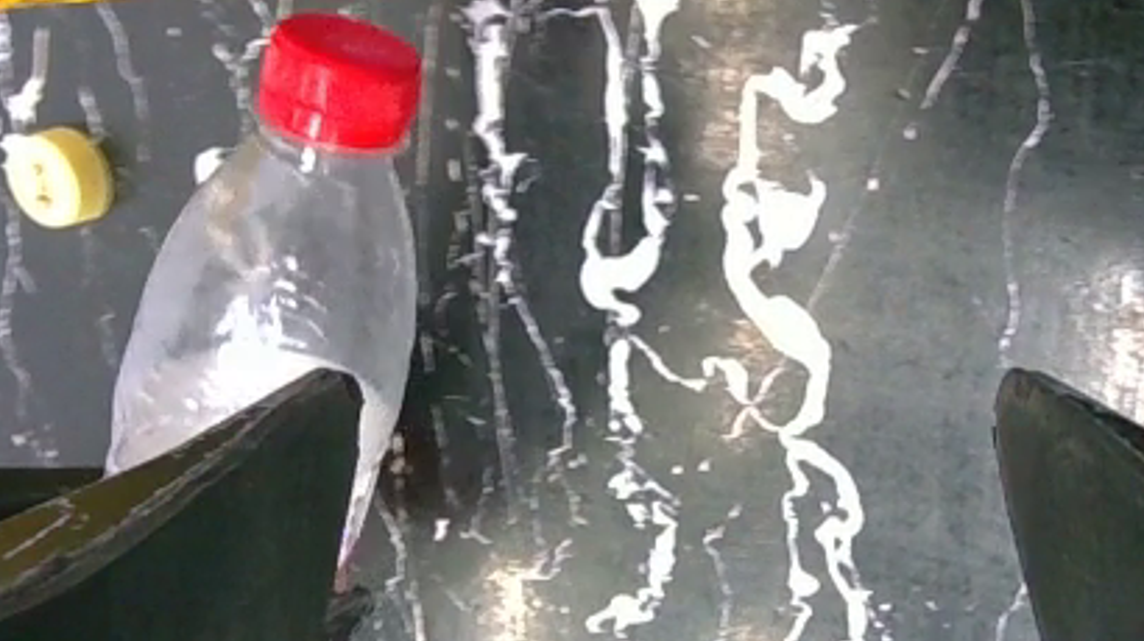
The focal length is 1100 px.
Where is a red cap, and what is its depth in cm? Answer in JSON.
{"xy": [339, 87], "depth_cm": 21.9}
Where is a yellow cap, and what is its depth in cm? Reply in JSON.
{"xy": [59, 179], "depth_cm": 33.2}
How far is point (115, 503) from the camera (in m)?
0.097
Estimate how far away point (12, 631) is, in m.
0.073
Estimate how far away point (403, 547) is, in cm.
33.8
